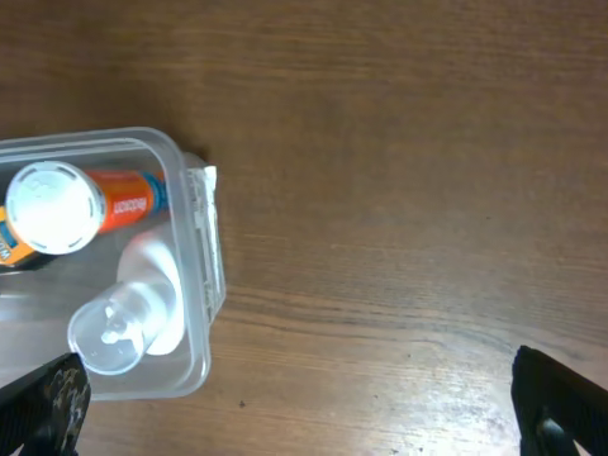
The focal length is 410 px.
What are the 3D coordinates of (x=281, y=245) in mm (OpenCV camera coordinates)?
(-16, 12, 290)

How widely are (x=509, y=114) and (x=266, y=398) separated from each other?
0.26 m

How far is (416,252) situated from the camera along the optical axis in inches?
11.36

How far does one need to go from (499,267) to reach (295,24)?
0.21 metres

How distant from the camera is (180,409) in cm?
31.4

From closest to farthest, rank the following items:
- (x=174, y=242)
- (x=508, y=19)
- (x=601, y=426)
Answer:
(x=601, y=426) < (x=174, y=242) < (x=508, y=19)

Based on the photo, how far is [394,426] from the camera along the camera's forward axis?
311 mm

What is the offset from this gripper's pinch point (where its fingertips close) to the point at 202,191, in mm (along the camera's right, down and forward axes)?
(-57, -56, 152)

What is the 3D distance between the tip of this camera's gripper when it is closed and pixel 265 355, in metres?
0.22

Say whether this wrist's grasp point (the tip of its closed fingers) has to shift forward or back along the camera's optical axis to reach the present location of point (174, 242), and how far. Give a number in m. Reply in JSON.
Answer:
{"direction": "forward", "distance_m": 0.099}

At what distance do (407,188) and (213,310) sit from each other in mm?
151

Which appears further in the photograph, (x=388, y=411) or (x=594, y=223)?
(x=388, y=411)

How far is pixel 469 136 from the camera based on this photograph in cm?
27.5

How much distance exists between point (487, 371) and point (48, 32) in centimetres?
38.9

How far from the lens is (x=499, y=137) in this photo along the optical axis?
0.900 ft

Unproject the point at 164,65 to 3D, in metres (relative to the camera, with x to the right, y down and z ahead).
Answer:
(-0.095, -0.110, 0.272)

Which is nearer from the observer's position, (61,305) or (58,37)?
(58,37)

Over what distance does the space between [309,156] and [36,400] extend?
0.750ft

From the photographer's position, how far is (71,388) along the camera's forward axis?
0.270ft

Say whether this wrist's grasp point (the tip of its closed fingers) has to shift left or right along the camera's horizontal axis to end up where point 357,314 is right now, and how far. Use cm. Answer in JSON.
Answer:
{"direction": "right", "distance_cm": 4.3}

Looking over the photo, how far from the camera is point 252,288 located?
0.30 m

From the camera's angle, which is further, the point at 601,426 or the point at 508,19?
the point at 508,19

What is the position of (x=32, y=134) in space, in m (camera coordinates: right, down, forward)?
(-0.194, -0.067, 0.282)

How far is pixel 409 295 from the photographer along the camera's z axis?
29.4 cm

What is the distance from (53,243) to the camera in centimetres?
14.8

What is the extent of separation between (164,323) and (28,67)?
0.22 m

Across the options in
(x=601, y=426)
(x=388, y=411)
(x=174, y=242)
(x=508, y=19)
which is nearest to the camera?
(x=601, y=426)
